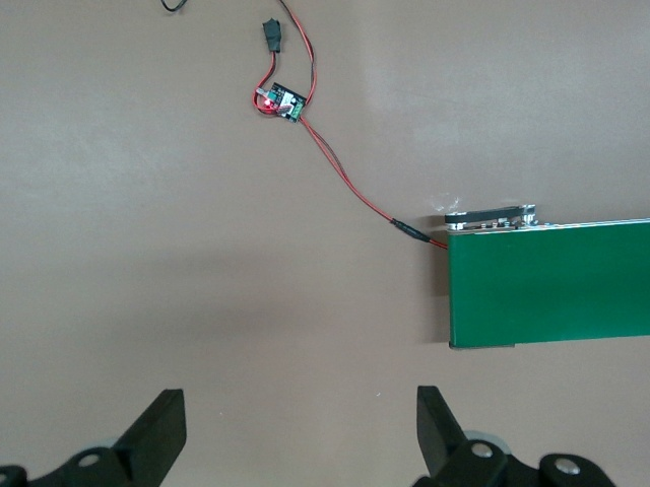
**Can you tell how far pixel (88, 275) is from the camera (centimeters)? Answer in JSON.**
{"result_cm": 58.6}

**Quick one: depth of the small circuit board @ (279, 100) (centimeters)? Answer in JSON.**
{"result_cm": 52.1}

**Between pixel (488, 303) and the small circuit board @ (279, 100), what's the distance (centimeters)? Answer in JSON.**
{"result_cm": 37.8}

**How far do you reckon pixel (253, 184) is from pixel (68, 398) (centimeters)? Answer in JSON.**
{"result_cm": 45.9}

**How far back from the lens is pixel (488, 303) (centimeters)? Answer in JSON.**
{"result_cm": 50.0}

